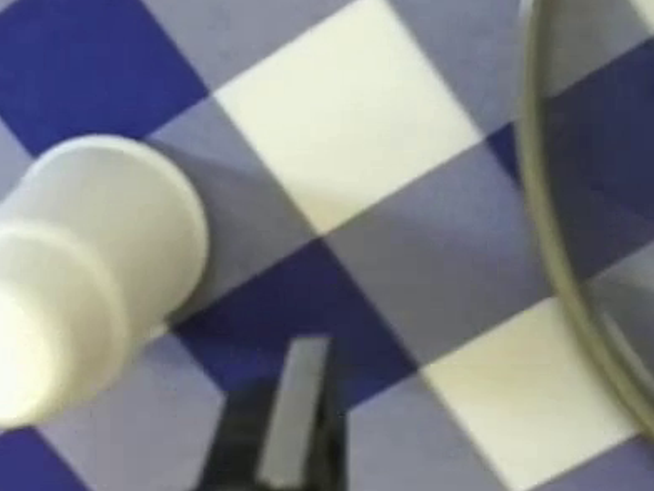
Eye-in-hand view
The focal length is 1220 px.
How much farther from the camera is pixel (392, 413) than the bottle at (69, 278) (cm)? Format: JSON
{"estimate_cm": 7.0}
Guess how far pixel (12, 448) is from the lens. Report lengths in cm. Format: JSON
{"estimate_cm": 32.7}
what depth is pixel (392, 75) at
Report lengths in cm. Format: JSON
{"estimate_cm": 27.9}
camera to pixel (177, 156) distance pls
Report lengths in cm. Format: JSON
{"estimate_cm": 29.4}
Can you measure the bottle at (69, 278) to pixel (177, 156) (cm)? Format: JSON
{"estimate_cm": 6.5}
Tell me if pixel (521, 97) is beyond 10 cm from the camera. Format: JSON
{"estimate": true}
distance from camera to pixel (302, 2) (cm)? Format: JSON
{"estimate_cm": 27.7}
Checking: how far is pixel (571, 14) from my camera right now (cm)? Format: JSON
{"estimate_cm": 26.4}
